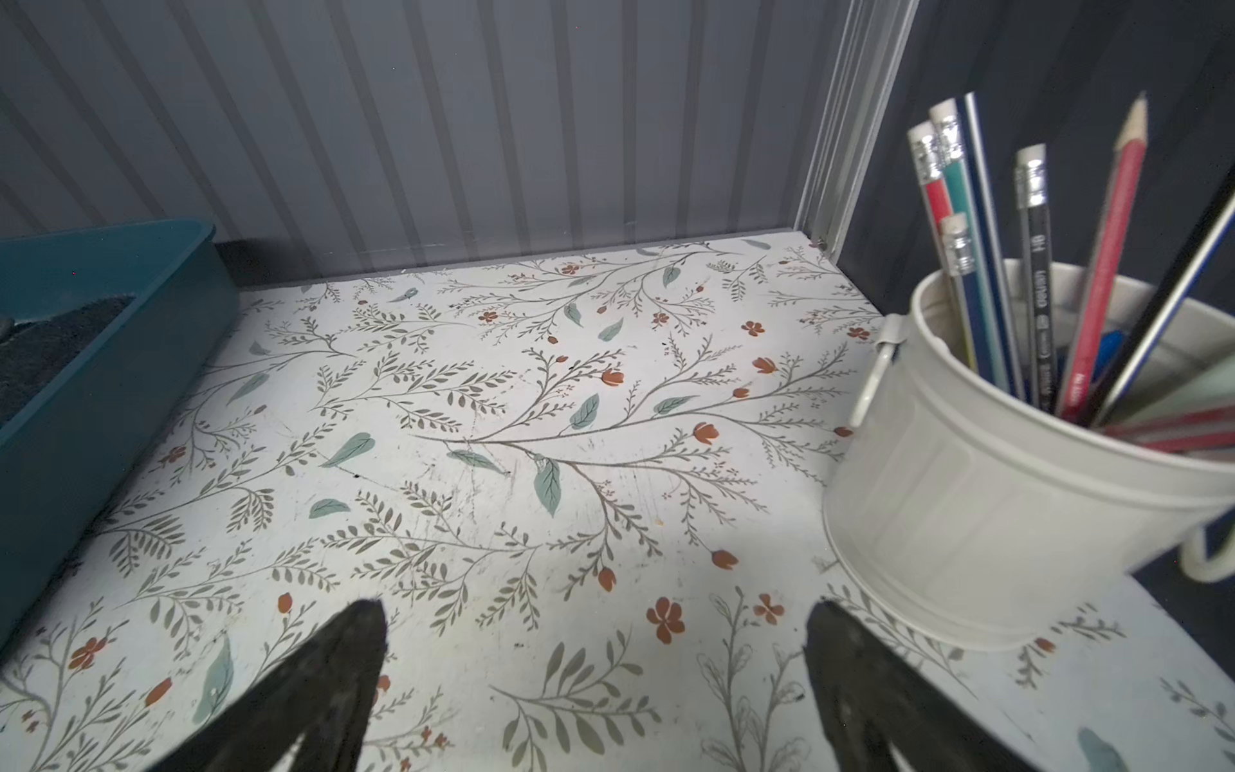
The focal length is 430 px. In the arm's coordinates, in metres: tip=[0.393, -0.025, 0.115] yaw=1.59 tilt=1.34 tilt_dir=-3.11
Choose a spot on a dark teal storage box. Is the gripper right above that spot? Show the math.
Dark teal storage box: at (87, 435)
Going straight down, the gripper lands at: (611, 752)
Gap right in the picture ≈ -0.277 m
Gap up in the picture ≈ 0.117 m
Picture right, in the arm's axes = (cos(yaw), sin(yaw)) = (cos(1.59), sin(1.59)) = (-0.019, 1.000)
Picture up, in the arm's axes = (-sin(yaw), cos(yaw)) = (-1.000, -0.019)
Move = gap right × picture right + gap up × picture up = -0.277 × (-0.019, 1.000) + 0.117 × (-1.000, -0.019) = (-0.112, -0.279) m
Target = tip + move = (0.393, -0.025) + (-0.112, -0.279) = (0.281, -0.304) m
Length of the move = √((-0.112)² + (-0.279)²) = 0.301 m
Lined up (within 0.02 m)? 0.301 ≥ 0.02, so no
